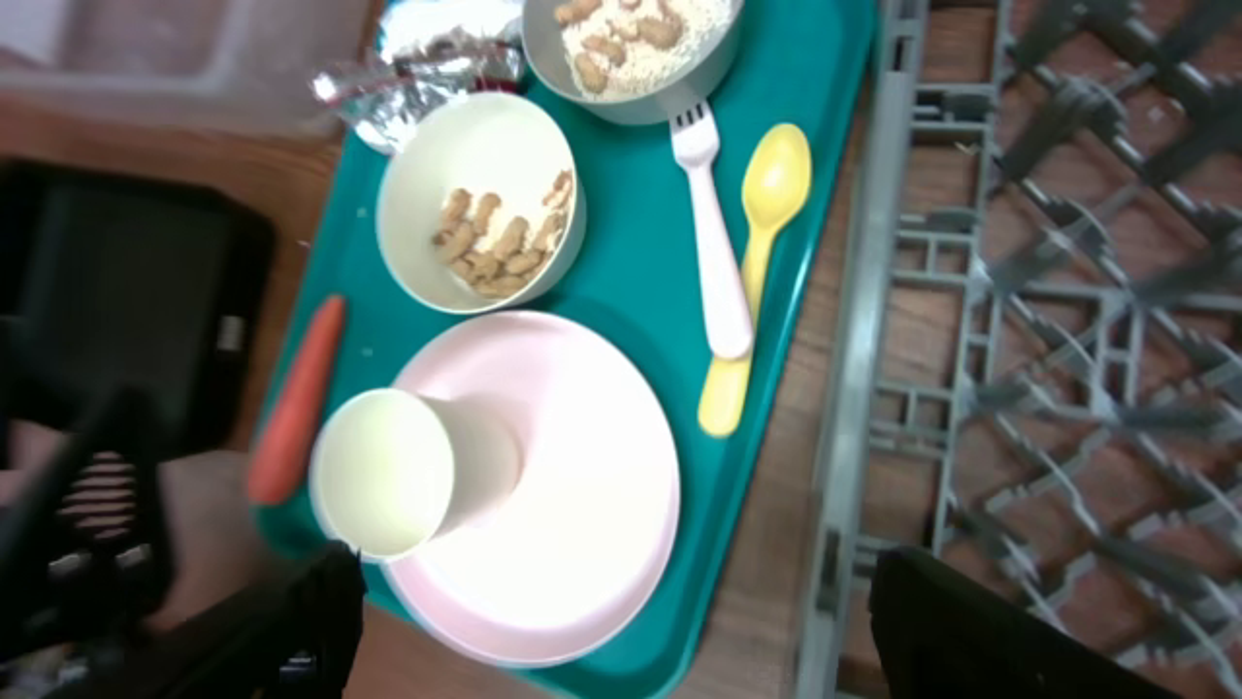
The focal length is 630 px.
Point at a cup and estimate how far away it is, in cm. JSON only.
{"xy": [416, 457], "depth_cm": 28.8}
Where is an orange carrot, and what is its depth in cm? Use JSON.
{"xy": [282, 453], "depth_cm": 38.8}
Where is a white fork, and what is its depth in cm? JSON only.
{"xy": [695, 136], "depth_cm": 33.7}
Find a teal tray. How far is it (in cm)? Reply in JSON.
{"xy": [627, 292], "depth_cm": 34.9}
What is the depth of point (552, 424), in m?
0.35
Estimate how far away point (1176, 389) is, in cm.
25.7
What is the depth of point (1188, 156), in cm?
25.8
